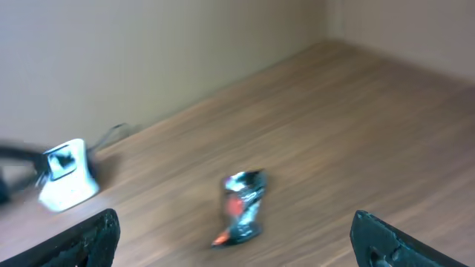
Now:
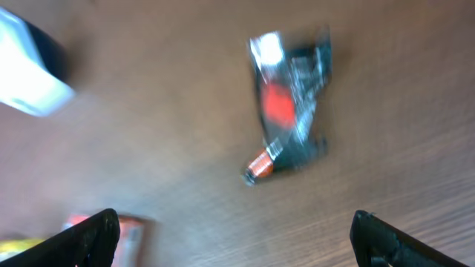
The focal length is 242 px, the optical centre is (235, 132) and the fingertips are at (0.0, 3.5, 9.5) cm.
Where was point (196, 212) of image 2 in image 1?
out of view
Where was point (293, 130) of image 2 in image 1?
[241, 218]
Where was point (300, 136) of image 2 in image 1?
[246, 221]
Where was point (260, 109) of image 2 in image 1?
[222, 208]
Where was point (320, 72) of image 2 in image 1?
[259, 186]
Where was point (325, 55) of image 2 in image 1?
[263, 177]
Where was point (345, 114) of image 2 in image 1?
[273, 210]
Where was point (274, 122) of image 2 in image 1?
[230, 214]
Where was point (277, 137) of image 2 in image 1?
[232, 223]
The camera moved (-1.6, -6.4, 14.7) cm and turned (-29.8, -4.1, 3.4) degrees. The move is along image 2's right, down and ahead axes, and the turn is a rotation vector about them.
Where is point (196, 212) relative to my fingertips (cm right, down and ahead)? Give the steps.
Same point in image 1: out of view, so can't triangulate
Depth by eye ≈ 24.7 cm
Right of the camera = (x - centre x) * depth / focal length = (196 - 235) * 24.7 / 242 = -4.0 cm
Down from the camera = (y - centre y) * depth / focal length = (212 - 132) * 24.7 / 242 = 8.2 cm
From the fingertips = (right, down, depth) - fingertips = (-4.0, 8.2, 24.7) - (0.0, 3.5, 9.5) = (-4.0, 4.7, 15.2) cm
Between the fingers? no
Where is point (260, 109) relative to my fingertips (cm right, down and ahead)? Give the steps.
Same point in image 1: (222, 208)
Lens distortion: small
Corrected for the turn = (222, 208) rotated by (29.8, 4.1, -3.4) degrees = (240, 79)
Disparity in y = 79 - 109 = -30 px
Pixels from centre = 79 - 132 = -53 px
Depth = (focal length * move down - pixels from centre * move ahead) / disparity = (242 * (-6.4) - (-53) * 14.7) / (-30) = (-1548.8 - (-779.1)) / (-30) = -769.7 / (-30) = 25.7 cm
Right of the camera = (x - centre x) * depth / focal length = (260 - 235) * 25.7 / 242 = 2.7 cm
Down from the camera = (y - centre y) * depth / focal length = (109 - 132) * 25.7 / 242 = -2.4 cm
From the fingertips = (right, down, depth) - fingertips = (2.7, -2.4, 25.7) - (0.0, 3.5, 9.5) = (2.7, -5.9, 16.2) cm
Between the fingers? no
